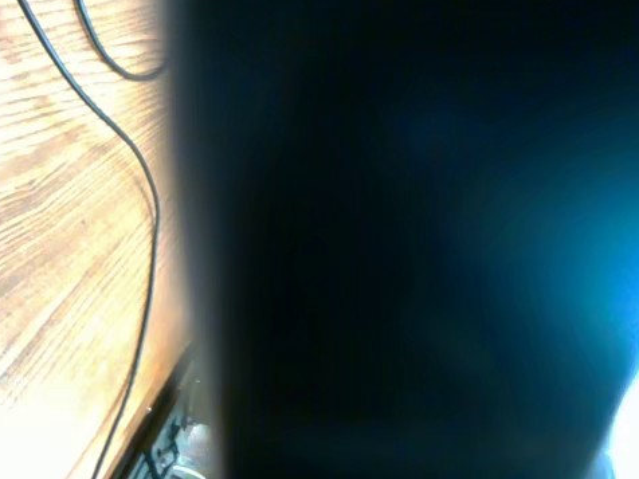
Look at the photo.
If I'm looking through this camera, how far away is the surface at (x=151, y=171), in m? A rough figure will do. It's roughly 0.43 metres from the lens.
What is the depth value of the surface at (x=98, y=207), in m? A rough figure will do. 0.36 metres, roughly.
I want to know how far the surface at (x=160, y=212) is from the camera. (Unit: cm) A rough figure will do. Somewhere near 46 centimetres.
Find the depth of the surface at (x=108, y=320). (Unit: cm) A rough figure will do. The surface at (x=108, y=320) sits about 39 centimetres away.
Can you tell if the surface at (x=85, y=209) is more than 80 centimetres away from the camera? No
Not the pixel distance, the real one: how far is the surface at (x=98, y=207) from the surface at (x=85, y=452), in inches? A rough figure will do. About 8 inches.
